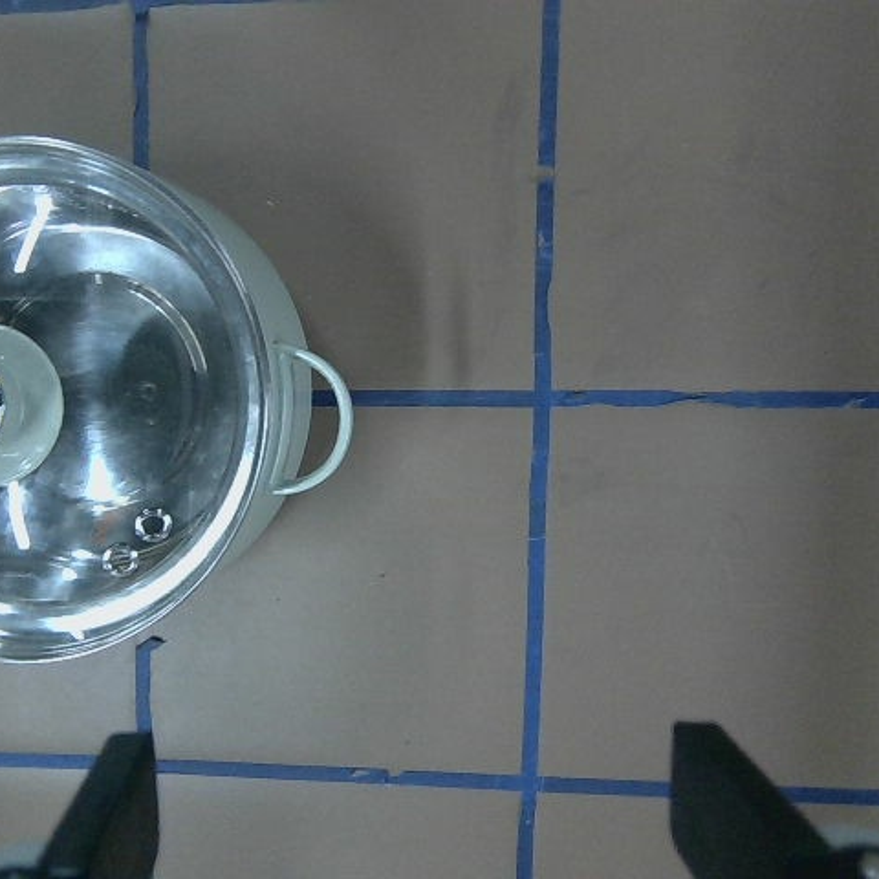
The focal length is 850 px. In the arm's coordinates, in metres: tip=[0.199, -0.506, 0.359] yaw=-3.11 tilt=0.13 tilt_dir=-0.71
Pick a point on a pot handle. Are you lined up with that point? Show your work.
Pot handle: pixel (301, 484)
Spot straight below the gripper: (424, 519)
Offset right in the image ≈ -0.056 m
Offset up in the image ≈ 0.032 m
Image right, in the arm's axes = (cos(yaw), sin(yaw)) = (cos(-3.11), sin(-3.11)) = (-1.000, -0.032)
Image up, in the arm's axes = (-sin(yaw), cos(yaw)) = (0.032, -1.000)
Move = offset right · image right + offset up · image up = -0.056 · (-1.000, -0.032) + 0.032 · (0.032, -1.000) = (0.057, -0.030) m
Target = tip + move = (0.199, -0.506) + (0.057, -0.030) = (0.256, -0.536) m
Length of the move = √(0.057² + (-0.030)²) = 0.064 m
Lined up (within 0.02 m)? 0.064 ≥ 0.02, so no
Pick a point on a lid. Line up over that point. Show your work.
Lid: pixel (21, 379)
Spot straight below the gripper: (424, 519)
Offset right in the image ≈ -0.163 m
Offset up in the image ≈ 0.082 m
Image right, in the arm's axes = (cos(yaw), sin(yaw)) = (cos(-3.11), sin(-3.11)) = (-1.000, -0.032)
Image up, in the arm's axes = (-sin(yaw), cos(yaw)) = (0.032, -1.000)
Move = offset right · image right + offset up · image up = -0.163 · (-1.000, -0.032) + 0.082 · (0.032, -1.000) = (0.166, -0.077) m
Target = tip + move = (0.199, -0.506) + (0.166, -0.077) = (0.365, -0.583) m
Length of the move = √(0.166² + (-0.077)²) = 0.183 m
Already lined up (within 0.02 m)? 0.183 ≥ 0.02, so no
